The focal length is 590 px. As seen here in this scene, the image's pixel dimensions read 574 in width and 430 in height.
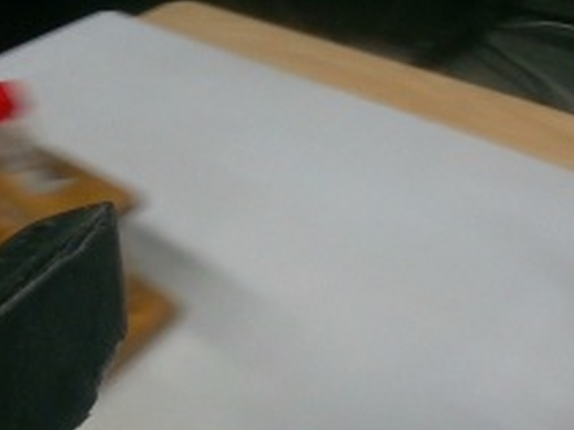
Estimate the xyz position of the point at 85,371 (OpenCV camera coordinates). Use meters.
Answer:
(-0.026, 0.020, 0.080)

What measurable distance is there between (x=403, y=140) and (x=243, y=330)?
7.42 inches

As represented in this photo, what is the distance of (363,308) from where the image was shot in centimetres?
31.3

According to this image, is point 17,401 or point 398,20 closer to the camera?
point 17,401

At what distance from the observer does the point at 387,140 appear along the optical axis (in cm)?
42.2

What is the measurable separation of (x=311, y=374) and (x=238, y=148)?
0.658 ft

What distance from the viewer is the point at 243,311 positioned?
323 mm

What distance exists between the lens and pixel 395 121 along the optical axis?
0.440m

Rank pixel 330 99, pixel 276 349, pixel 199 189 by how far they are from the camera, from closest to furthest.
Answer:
1. pixel 276 349
2. pixel 199 189
3. pixel 330 99

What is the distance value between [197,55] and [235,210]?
22.7 centimetres

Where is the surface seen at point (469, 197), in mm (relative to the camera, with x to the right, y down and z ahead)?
(117, -11, 368)

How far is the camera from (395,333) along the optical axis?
29.9 centimetres

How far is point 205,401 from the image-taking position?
0.286 metres

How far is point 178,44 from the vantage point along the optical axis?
0.576 m

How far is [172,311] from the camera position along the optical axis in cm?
31.4

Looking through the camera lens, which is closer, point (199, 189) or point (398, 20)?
point (199, 189)

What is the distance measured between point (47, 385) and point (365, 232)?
0.294 m

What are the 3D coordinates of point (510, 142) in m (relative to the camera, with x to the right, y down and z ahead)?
(0.171, -0.055, 0.437)

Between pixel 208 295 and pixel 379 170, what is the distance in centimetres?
14.4

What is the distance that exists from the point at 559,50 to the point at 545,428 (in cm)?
175.1

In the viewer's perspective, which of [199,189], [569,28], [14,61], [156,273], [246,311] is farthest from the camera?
[569,28]

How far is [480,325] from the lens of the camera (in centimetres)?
29.6

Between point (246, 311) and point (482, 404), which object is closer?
point (482, 404)
